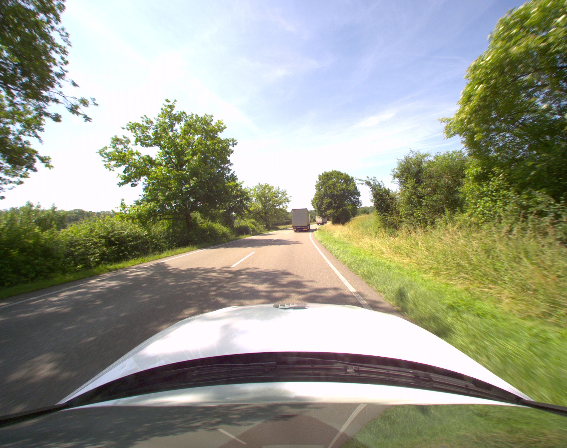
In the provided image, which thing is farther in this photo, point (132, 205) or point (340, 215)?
point (340, 215)

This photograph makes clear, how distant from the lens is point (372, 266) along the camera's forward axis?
6287 millimetres

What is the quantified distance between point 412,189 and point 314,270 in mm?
7858

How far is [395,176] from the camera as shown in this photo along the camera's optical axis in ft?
40.3

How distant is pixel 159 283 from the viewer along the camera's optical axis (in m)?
5.73

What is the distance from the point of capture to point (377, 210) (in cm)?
1536

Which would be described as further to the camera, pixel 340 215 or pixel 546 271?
pixel 340 215

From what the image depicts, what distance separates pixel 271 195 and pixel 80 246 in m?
41.1

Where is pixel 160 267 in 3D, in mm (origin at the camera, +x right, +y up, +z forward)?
(-4802, -1679, 8036)

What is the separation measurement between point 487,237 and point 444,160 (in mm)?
6015

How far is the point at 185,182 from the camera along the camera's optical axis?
1575 centimetres

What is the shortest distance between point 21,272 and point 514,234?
14660 mm

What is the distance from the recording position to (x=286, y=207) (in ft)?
184

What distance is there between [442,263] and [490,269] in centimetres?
150

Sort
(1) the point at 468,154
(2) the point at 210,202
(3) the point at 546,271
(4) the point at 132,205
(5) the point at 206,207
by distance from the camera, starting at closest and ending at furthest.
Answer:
(3) the point at 546,271 < (1) the point at 468,154 < (4) the point at 132,205 < (5) the point at 206,207 < (2) the point at 210,202

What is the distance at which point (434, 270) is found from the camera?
5999 mm

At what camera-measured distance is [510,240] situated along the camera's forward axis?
5.20 m

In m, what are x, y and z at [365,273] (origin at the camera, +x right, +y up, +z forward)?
(2.18, -1.39, 5.92)

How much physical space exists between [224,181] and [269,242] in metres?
7.06

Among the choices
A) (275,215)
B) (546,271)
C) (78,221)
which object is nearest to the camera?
(546,271)

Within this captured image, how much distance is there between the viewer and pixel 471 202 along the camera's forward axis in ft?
24.3

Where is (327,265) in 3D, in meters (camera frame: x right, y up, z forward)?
(1.44, -1.54, 7.68)
